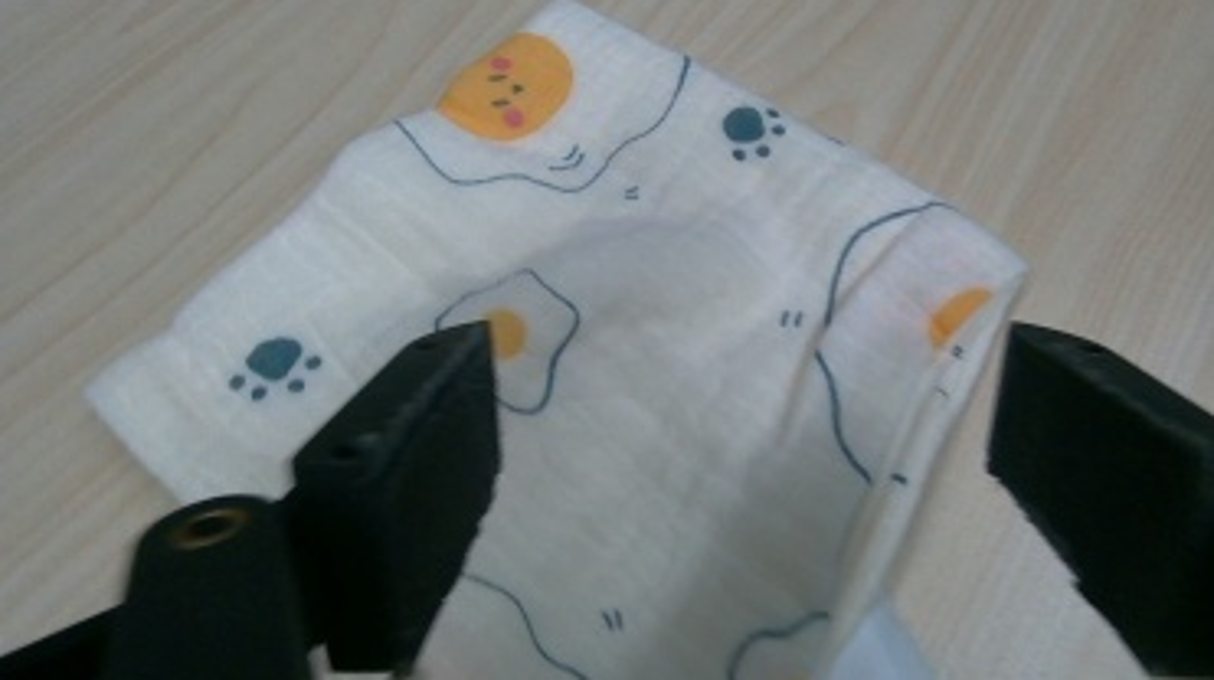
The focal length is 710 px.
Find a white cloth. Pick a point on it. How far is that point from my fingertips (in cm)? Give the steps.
Where the fingertips would meet: at (744, 367), depth: about 11.4 cm
White cloth: at (744, 299), depth: about 15.4 cm
Ahead = object depth - fingertip depth = 15.4 - 11.4 = 4.0 cm
Right of the fingertips: about 0.3 cm
Down from the fingertips: about -1.2 cm
Straight-line distance = sqrt(ahead^2 + right^2 + down^2) = sqrt(4.0^2 + 0.3^2 + (-1.2)^2) = 4.2 cm
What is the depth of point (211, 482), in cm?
14.6
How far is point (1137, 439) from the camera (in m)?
0.07
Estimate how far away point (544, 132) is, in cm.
17.5
